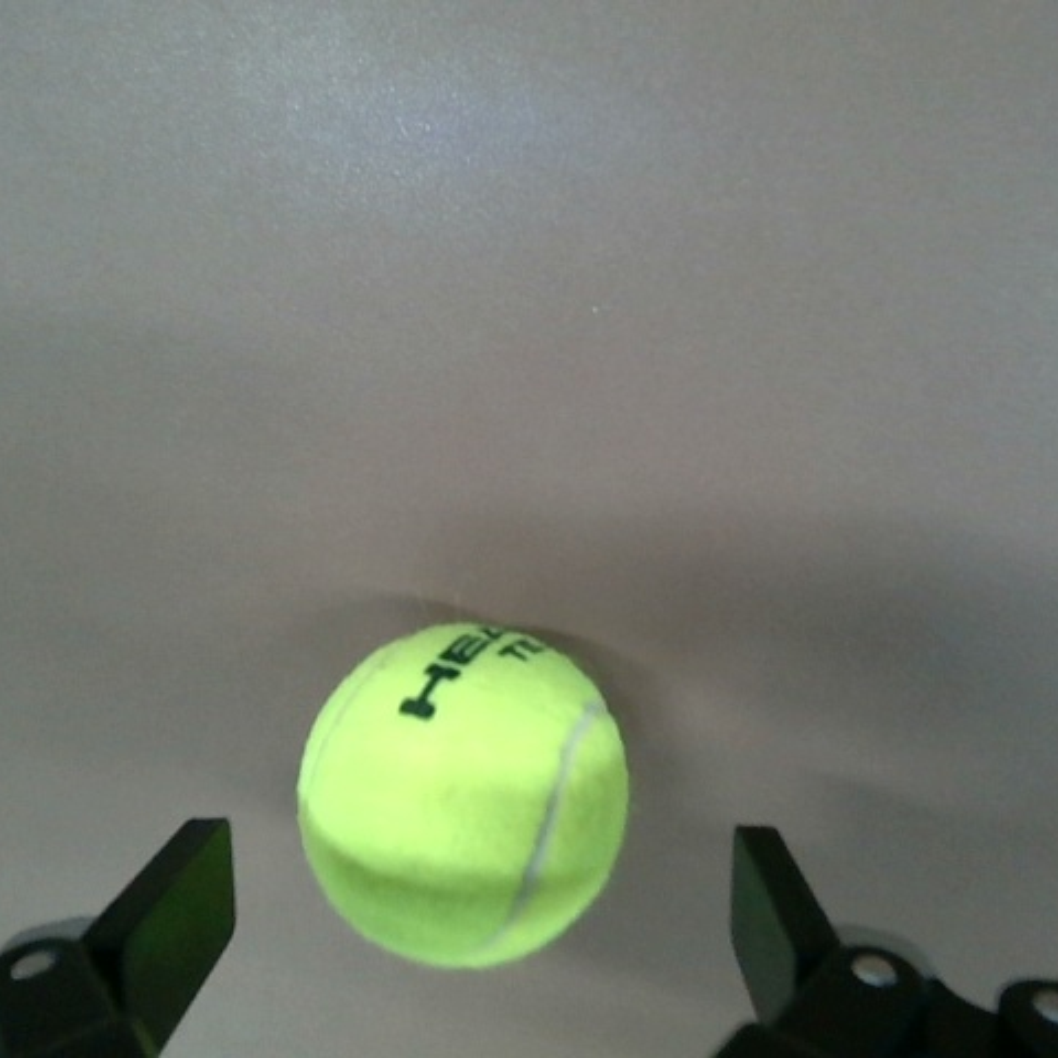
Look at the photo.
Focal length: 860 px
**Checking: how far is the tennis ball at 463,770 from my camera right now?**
Its depth is about 14.1 cm.

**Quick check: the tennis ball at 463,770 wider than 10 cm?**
nope

